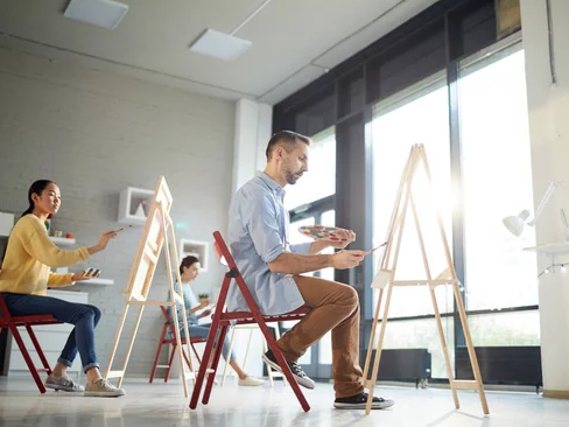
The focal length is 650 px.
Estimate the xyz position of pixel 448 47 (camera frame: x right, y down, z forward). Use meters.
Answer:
(1.39, -1.41, 5.45)

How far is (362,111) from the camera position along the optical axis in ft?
21.3

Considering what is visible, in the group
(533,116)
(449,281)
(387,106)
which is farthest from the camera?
(387,106)

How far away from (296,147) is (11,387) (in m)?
2.40

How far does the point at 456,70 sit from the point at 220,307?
3539 mm

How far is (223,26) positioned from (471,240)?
303 centimetres

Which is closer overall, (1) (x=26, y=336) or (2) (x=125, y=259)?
(1) (x=26, y=336)

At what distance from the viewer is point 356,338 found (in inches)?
111

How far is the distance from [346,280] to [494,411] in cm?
371

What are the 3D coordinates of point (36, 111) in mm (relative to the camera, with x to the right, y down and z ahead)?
(-2578, -1063, 6858)

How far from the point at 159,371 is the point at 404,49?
4.11m

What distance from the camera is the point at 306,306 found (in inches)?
105

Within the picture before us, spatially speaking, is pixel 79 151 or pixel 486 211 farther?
pixel 79 151

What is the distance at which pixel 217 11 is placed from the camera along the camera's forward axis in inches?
229

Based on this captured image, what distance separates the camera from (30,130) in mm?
6806

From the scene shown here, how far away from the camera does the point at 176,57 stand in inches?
268

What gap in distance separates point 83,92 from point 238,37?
1.95 metres

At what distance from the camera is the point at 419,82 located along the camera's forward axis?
5.84 metres

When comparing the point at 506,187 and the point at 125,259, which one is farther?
the point at 125,259

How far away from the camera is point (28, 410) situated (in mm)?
2449

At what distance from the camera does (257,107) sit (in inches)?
313

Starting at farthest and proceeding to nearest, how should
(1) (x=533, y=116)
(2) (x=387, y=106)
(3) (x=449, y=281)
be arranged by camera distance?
(2) (x=387, y=106), (1) (x=533, y=116), (3) (x=449, y=281)

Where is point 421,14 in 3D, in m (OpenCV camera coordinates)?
(1.23, -1.78, 5.77)
